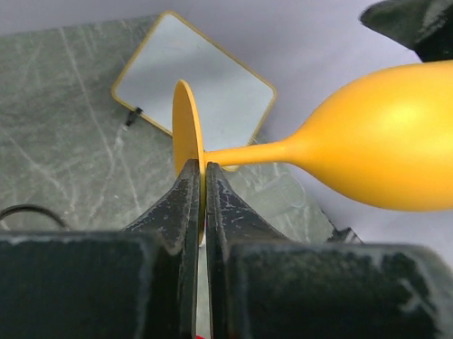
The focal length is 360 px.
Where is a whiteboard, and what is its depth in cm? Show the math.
Position in the image: (233, 98)
Endpoints: (136, 50), (255, 134)
Size in pixels = √((255 - 136)² + (134 - 50)²) = 146 px
True size ≈ 29.9 cm
Distance from the camera = focal length × true size / size in pixels = 360 × 29.9 / 146 = 73.7 cm
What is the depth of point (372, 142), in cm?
15.9
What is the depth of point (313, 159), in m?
0.174
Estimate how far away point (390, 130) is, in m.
0.156
